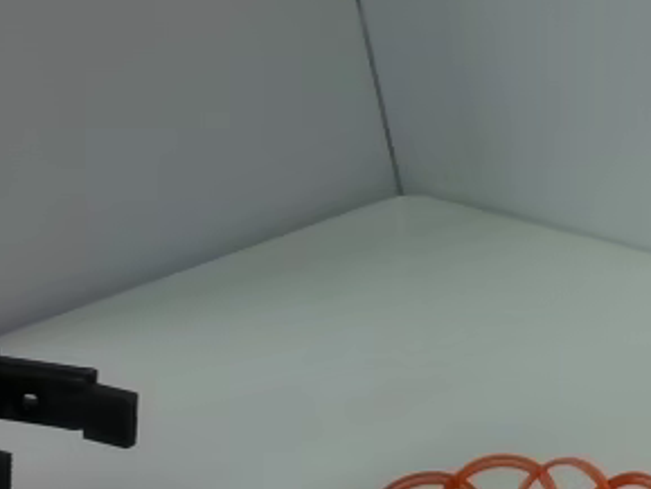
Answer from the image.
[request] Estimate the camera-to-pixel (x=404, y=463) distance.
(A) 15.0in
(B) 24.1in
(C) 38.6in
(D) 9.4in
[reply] B
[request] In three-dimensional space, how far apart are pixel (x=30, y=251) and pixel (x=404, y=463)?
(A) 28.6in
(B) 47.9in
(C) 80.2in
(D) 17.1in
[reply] D
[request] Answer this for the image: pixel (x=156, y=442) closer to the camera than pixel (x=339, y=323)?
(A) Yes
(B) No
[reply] A
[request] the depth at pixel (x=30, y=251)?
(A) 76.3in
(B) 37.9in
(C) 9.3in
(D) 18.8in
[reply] B
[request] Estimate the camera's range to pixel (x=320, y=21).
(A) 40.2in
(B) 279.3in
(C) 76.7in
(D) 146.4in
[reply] A
